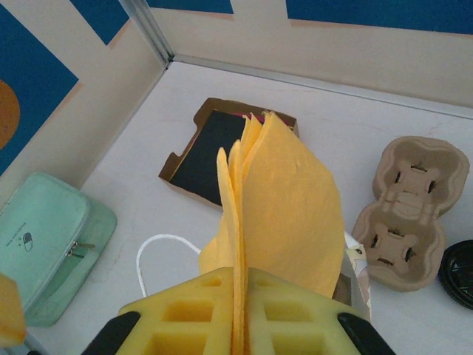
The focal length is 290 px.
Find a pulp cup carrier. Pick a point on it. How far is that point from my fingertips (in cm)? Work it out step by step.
Where the fingertips would meet: pixel (239, 281), depth ≈ 9.4 cm
Pulp cup carrier: pixel (406, 211), depth ≈ 39.0 cm
Forward = object depth - fingertip depth = 39.0 - 9.4 = 29.6 cm
Right of the fingertips ≈ 23.1 cm
Down from the fingertips ≈ 1.2 cm
Straight-line distance = √(forward² + right² + down²) = √(29.6² + 23.1² + 1.2²) = 37.6 cm
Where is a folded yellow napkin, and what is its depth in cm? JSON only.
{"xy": [284, 196], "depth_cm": 12.2}
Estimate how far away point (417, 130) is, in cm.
52.1
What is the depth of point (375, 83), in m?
0.592
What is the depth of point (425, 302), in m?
0.407
